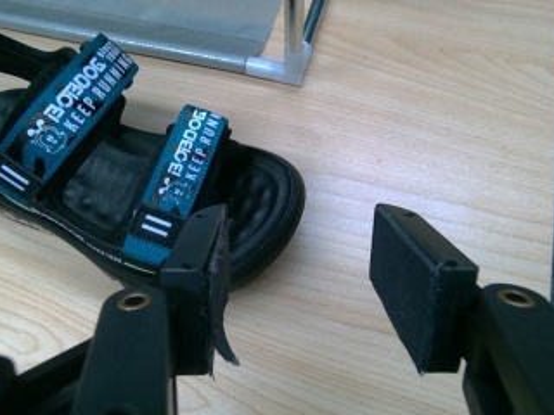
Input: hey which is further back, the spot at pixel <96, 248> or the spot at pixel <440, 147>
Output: the spot at pixel <440, 147>
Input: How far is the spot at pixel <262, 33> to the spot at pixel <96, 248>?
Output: around 17.5 cm
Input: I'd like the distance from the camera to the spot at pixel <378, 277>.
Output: around 10.6 cm
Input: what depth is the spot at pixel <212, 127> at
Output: around 15.3 cm
